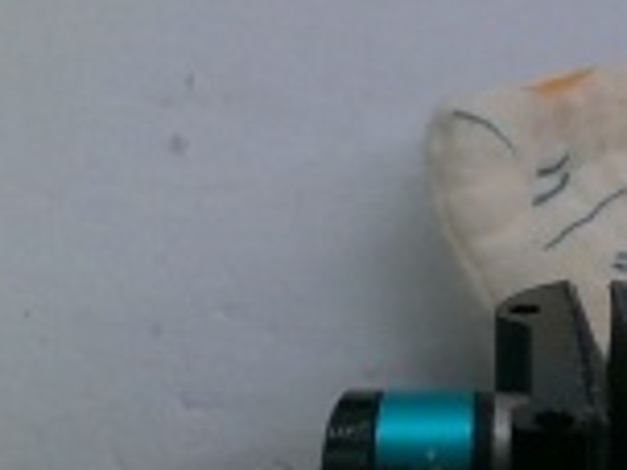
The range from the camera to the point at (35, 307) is 4.7 inches.
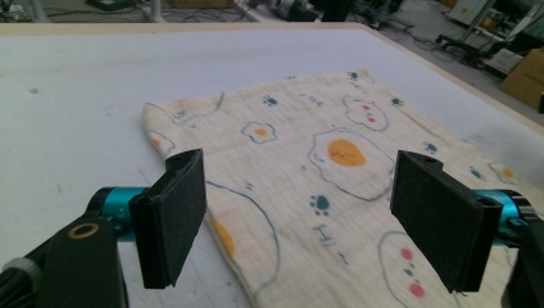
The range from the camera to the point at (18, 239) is 5.3 inches.
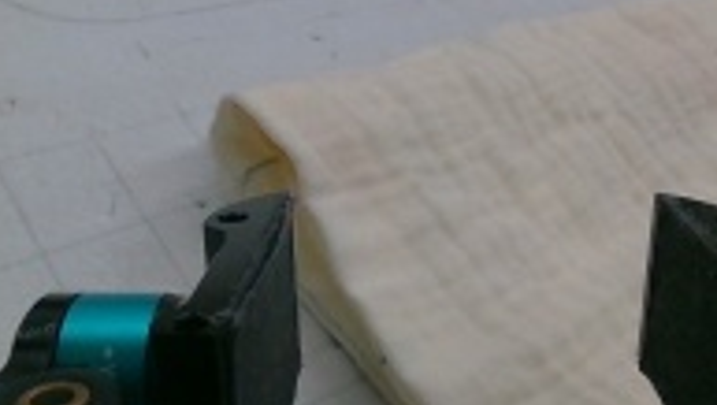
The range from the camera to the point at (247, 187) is 6.7 inches.
